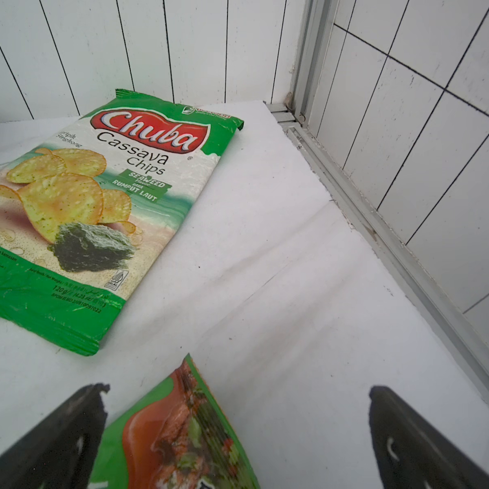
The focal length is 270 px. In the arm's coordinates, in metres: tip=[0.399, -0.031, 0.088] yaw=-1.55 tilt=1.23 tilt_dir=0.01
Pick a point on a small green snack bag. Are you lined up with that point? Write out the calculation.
Small green snack bag: at (177, 436)
Where the gripper would land if lowered straight down: (235, 436)
Gap right in the picture ≈ -0.027 m
Gap up in the picture ≈ -0.001 m
Picture right, in the arm's axes = (cos(yaw), sin(yaw)) = (cos(-1.55), sin(-1.55)) = (0.021, -1.000)
Picture up, in the arm's axes = (-sin(yaw), cos(yaw)) = (1.000, 0.021)
Move = gap right × picture right + gap up × picture up = -0.027 × (0.021, -1.000) + (-0.001) × (1.000, 0.021) = (-0.002, 0.027) m
New position = tip + move = (0.399, -0.031) + (-0.002, 0.027) = (0.397, -0.004) m
Length of the move = √((-0.002)² + 0.027²) = 0.027 m
Lined up (within 0.02 m)? 0.027 ≥ 0.02, so no
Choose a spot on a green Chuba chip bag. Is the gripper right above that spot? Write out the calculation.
Green Chuba chip bag: at (67, 212)
Where the gripper would land if lowered straight down: (235, 436)
Gap right in the picture ≈ -0.138 m
Gap up in the picture ≈ 0.141 m
Picture right, in the arm's axes = (cos(yaw), sin(yaw)) = (cos(-1.55), sin(-1.55)) = (0.021, -1.000)
Picture up, in the arm's axes = (-sin(yaw), cos(yaw)) = (1.000, 0.021)
Move = gap right × picture right + gap up × picture up = -0.138 × (0.021, -1.000) + 0.141 × (1.000, 0.021) = (0.138, 0.141) m
New position = tip + move = (0.399, -0.031) + (0.138, 0.141) = (0.537, 0.110) m
Length of the move = √(0.138² + 0.141²) = 0.197 m
Lined up (within 0.02 m)? 0.197 ≥ 0.02, so no
